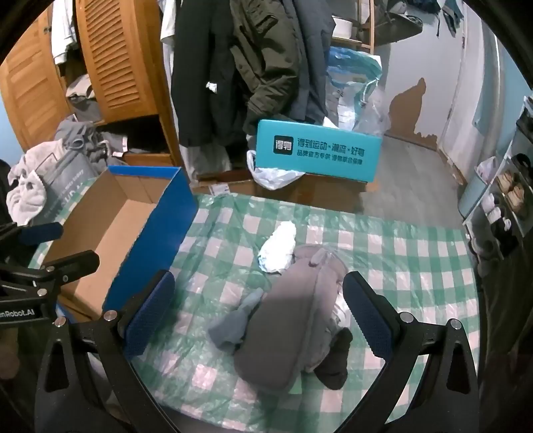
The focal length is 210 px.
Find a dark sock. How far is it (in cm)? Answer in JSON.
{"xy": [332, 372], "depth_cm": 19.3}
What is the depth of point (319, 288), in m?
0.242
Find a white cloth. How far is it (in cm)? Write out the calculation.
Location: (276, 251)
Edge pixels: (263, 244), (293, 250)
Span in the image = sqrt((293 - 263)^2 + (250 - 244)^2) = 31 px
True span ≈ 4.9 cm
Depth = focal length * true span / span in the image = 210 * 4.9 / 31 = 33.2 cm
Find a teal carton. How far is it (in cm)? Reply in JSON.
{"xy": [306, 148], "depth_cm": 51.7}
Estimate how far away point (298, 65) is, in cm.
39.0
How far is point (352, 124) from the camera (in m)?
0.494
